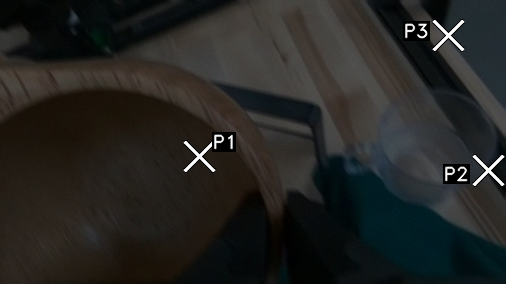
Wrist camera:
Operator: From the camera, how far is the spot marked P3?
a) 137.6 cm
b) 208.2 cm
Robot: a
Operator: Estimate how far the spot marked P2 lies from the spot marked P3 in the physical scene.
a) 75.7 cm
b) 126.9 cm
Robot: b
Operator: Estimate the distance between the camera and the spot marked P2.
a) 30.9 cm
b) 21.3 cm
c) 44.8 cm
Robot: a
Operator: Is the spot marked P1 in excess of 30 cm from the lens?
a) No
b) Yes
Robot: a
